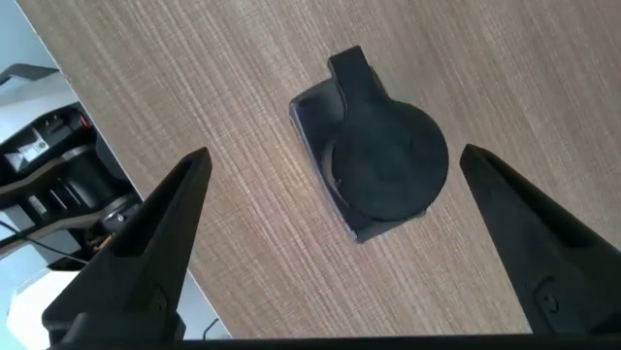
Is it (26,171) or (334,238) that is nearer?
(334,238)

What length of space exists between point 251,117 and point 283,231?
3.14 inches

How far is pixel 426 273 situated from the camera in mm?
222

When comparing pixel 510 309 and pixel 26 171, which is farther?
pixel 26 171

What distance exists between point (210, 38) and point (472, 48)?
174mm

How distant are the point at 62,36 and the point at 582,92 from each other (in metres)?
0.348

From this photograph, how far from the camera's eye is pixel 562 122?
21.8cm

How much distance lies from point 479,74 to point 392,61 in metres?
0.060

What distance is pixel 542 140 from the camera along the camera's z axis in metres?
0.219

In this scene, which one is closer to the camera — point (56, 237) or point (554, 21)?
point (554, 21)

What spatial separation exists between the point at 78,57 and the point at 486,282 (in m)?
0.314

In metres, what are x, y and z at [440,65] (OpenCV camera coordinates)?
(0.087, -0.072, 0.212)

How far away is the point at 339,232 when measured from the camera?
217mm

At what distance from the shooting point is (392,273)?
0.221 metres

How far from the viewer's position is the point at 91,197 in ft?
2.285

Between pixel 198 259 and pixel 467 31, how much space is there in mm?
237

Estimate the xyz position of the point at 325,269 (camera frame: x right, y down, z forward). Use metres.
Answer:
(0.010, 0.067, 0.219)

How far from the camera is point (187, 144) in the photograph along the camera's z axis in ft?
0.686

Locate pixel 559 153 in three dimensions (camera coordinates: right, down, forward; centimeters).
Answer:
(17.3, -1.4, 22.0)

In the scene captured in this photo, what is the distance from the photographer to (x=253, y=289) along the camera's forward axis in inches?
8.60

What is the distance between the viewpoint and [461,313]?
22.5cm
